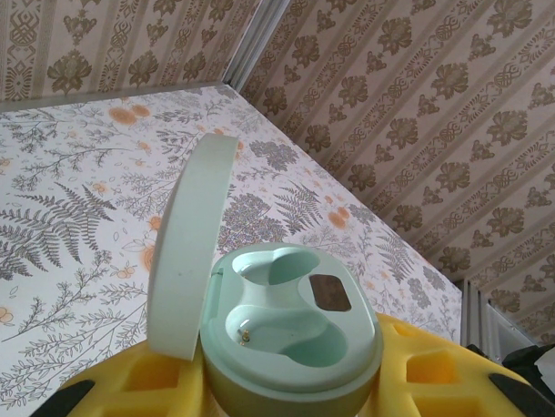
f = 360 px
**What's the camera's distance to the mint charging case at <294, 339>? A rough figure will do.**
It's 8 centimeters away.

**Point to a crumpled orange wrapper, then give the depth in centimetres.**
I can't answer that: there isn't a crumpled orange wrapper in the photo.

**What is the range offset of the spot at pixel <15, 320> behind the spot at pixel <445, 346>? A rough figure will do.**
I'd say 23 centimeters.

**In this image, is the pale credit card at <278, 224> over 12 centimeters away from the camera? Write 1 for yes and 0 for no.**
I don't see the pale credit card anywhere in the frame.

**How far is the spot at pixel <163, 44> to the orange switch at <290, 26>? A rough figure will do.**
I can't see the orange switch here.

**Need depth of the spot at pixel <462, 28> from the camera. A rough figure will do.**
It's roughly 64 centimeters from the lens.

